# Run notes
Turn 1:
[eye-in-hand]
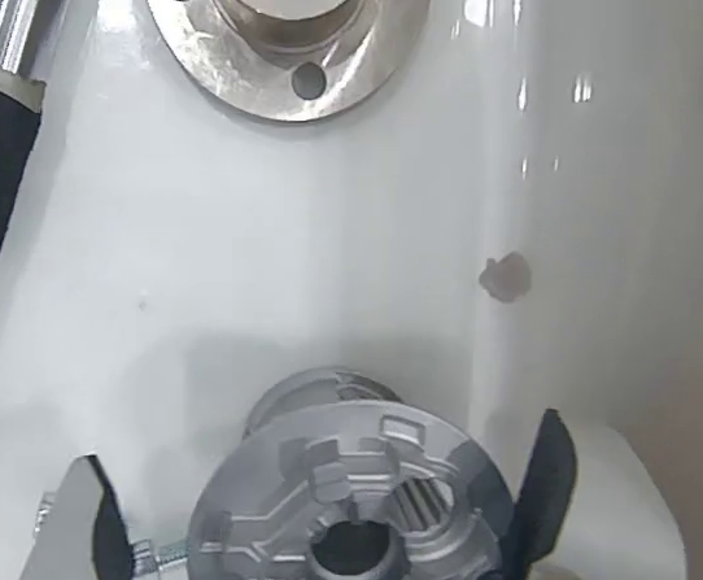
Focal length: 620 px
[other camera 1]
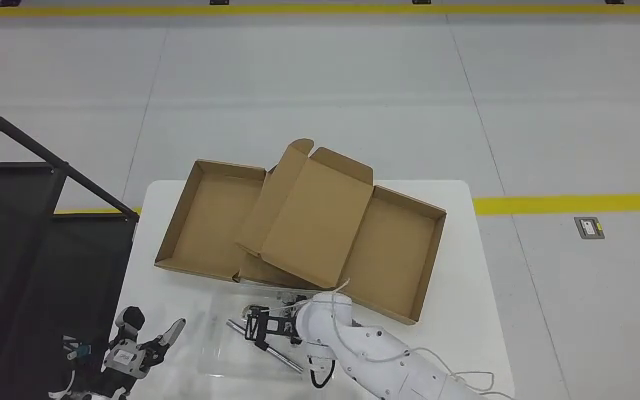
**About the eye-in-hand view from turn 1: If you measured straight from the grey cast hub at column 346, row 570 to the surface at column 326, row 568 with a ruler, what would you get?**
0.4 cm.

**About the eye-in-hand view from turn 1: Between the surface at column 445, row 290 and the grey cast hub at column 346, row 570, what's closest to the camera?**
The grey cast hub at column 346, row 570.

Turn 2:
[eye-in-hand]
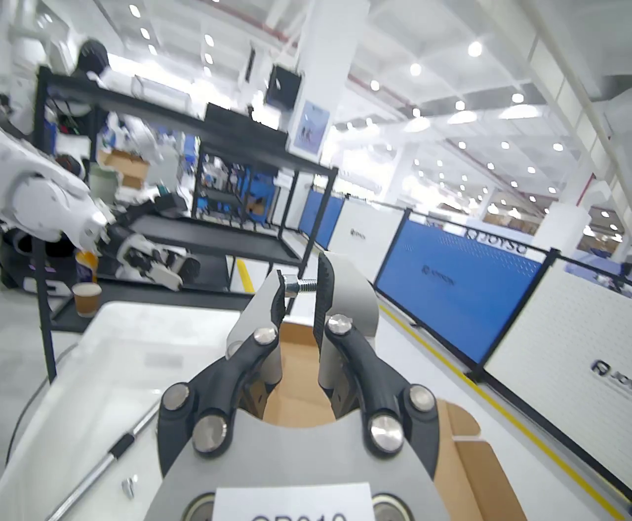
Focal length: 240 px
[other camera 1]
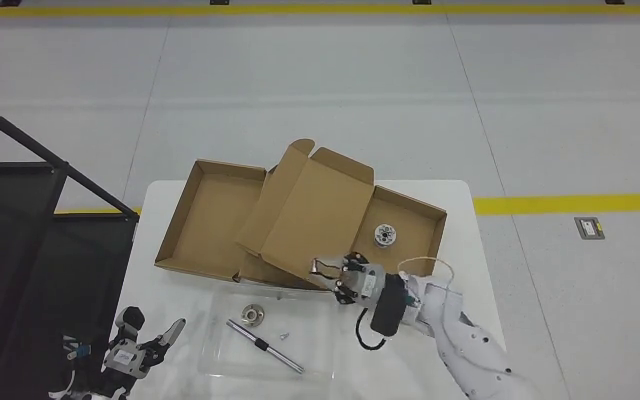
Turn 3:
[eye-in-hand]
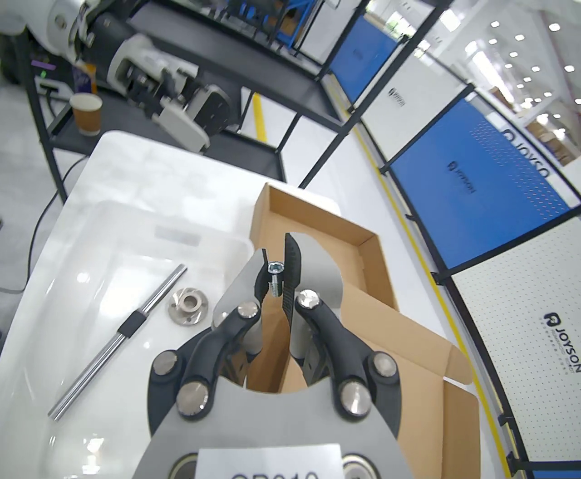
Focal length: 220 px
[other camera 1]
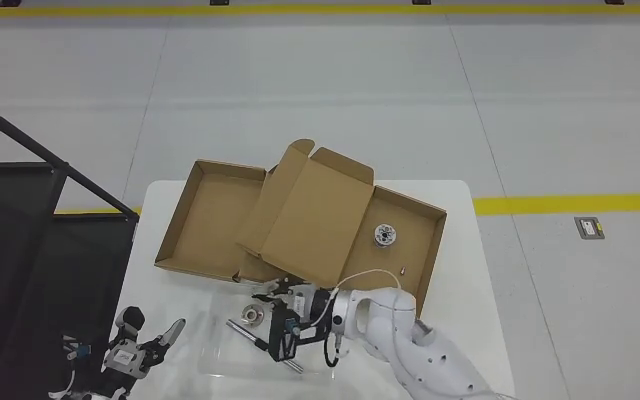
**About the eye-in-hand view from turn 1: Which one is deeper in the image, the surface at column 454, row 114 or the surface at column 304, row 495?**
The surface at column 454, row 114.

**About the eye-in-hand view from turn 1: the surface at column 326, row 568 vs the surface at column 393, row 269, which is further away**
The surface at column 393, row 269.

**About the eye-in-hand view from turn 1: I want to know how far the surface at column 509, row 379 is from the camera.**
15.6 cm.

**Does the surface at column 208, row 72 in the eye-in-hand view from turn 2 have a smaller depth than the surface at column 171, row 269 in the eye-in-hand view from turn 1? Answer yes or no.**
No.

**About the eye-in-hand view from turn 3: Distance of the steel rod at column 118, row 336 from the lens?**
26.1 cm.

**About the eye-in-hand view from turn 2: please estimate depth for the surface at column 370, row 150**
536.3 cm.

